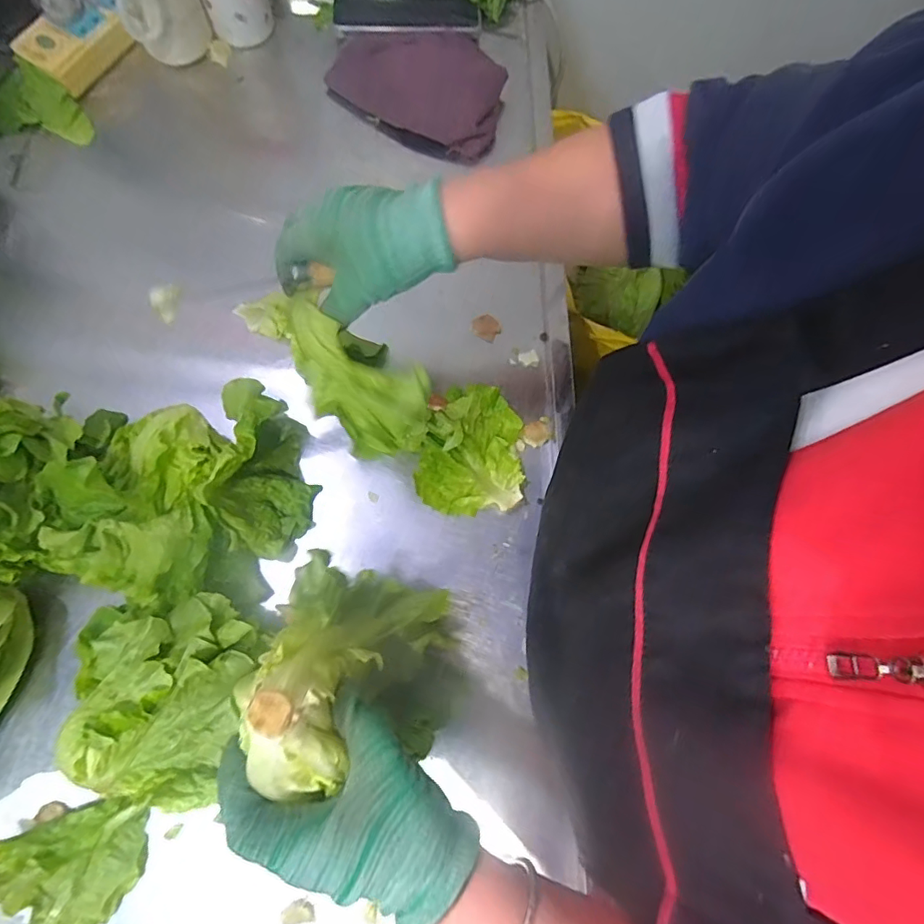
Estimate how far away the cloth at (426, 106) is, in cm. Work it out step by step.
Edge pixels: (324, 81), (507, 81)
Actual span ≈ 19.2 cm
Apparent span = 507 - 324 = 183 px
Focal length ≈ 530 px
Depth = focal length × actual span / apparent span = 530 × 19.2 / 183 = 55.6 cm
